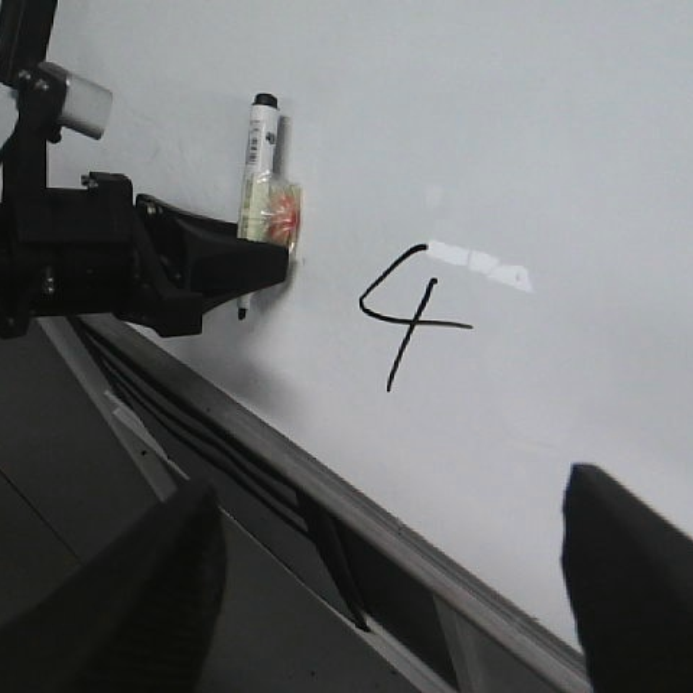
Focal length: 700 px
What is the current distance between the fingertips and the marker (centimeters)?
approx. 33.9 cm
